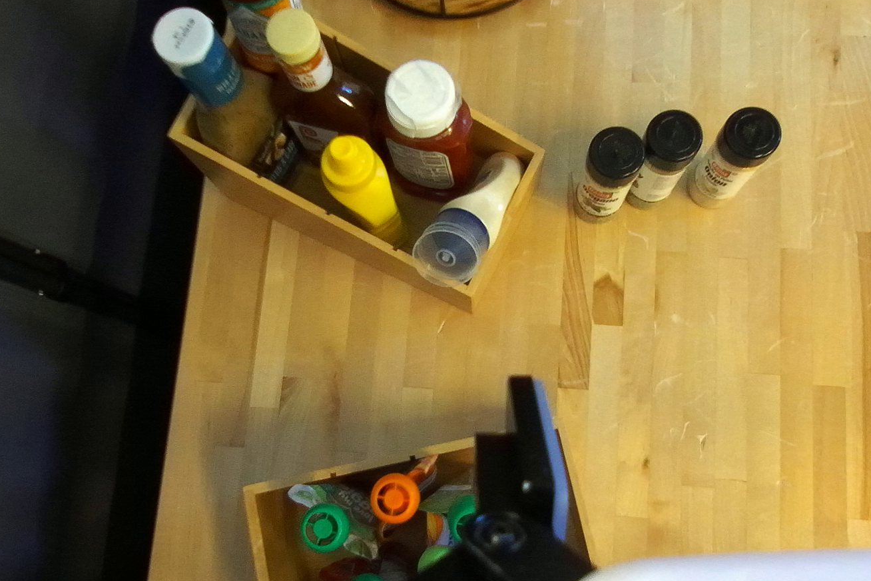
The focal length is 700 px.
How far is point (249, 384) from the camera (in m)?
0.650
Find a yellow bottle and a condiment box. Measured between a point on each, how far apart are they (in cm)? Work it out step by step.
Yellow bottle: pixel (356, 180), depth: about 52.3 cm
Condiment box: pixel (299, 205), depth: about 57.2 cm
Offset across the image: about 5.4 cm
Depth offset = 57.2 - 52.3 = 4.9 cm
Straight-line distance = sqrt(offset across the image^2 + depth offset^2) = sqrt(5.4^2 + 4.9^2) = 7.3 cm
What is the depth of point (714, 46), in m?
0.679
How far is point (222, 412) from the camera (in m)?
0.647
